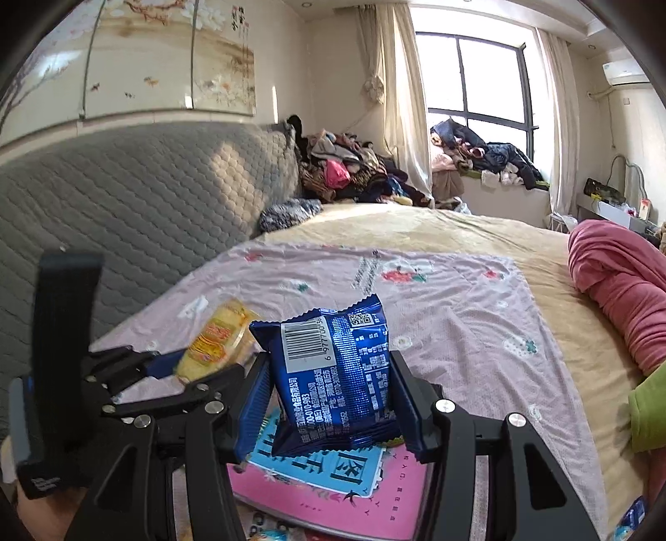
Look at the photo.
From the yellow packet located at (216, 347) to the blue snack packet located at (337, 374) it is 11 cm.
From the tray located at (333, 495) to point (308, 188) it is 165 cm.
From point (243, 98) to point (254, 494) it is 184 cm.
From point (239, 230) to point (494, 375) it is 106 cm.
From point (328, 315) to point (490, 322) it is 47 cm.
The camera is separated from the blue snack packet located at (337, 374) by 10 cm.
